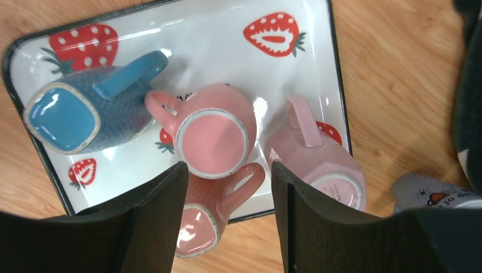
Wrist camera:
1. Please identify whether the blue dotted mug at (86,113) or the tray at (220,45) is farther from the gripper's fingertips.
tray
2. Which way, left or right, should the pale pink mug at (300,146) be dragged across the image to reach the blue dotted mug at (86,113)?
left
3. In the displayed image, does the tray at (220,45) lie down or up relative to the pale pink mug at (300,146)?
up
